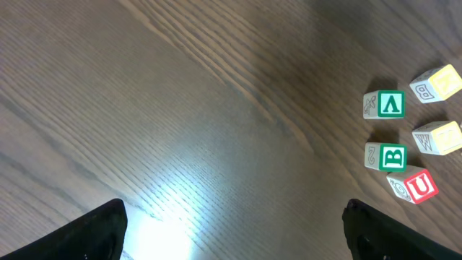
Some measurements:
What forward advance puts the fingertips level with the wooden block seen at (414,188)? A rough figure will do. ~133 millimeters
In which direction and by how much should the end effector translate sideways to align with the wooden block seen at (414,188)? A rough figure will do. right 202 millimeters
